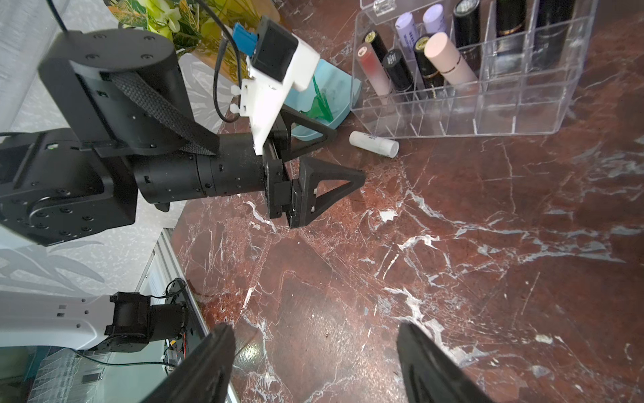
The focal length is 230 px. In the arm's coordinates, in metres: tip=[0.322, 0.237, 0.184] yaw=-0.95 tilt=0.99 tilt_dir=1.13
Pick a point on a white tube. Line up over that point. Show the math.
White tube: at (381, 146)
Going straight down, the gripper lands at: (422, 310)
Error right in the image ~ -0.017 m
Error up in the image ~ 0.174 m
Image right, in the arm's axes = (cos(yaw), sin(yaw)) = (cos(-0.95), sin(-0.95)) = (0.582, -0.813)
Image up, in the arm's axes = (-sin(yaw), cos(yaw)) = (0.813, 0.582)
Move = error right * image right + error up * image up = -0.017 * (0.582, -0.813) + 0.174 * (0.813, 0.582) = (0.132, 0.115) m
New position = tip + move = (0.322, 0.237) + (0.132, 0.115) = (0.454, 0.352) m
Distance to move = sqrt(0.132**2 + 0.115**2) = 0.175 m
Lined up already (within 0.02 m)? 0.175 >= 0.02, so no
